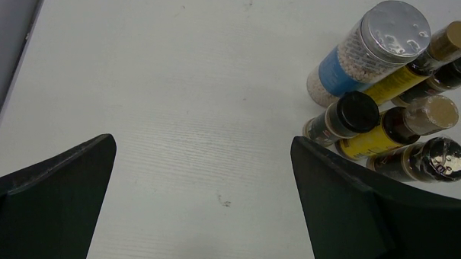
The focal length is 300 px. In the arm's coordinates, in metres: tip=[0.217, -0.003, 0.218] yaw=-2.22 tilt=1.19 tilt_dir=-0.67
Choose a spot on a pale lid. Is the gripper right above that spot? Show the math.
Pale lid: pixel (431, 114)
Going straight down, the gripper lands at: (199, 176)
Error right in the picture: about 0.175 m
Error up in the picture: about 0.036 m
Picture right, in the arm's axes = (cos(yaw), sin(yaw)) = (cos(-2.22), sin(-2.22)) = (-0.605, -0.797)
Picture up, in the arm's axes = (-sin(yaw), cos(yaw)) = (0.797, -0.605)
Move = error right * picture right + error up * picture up = 0.175 * (-0.605, -0.797) + 0.036 * (0.797, -0.605) = (-0.077, -0.161) m
Goal = tip + move = (0.217, -0.003) + (-0.077, -0.161) = (0.140, -0.164) m
Distance to move = sqrt((-0.077)^2 + (-0.161)^2) = 0.178 m
Lined up (within 0.02 m)? 0.178 >= 0.02, so no
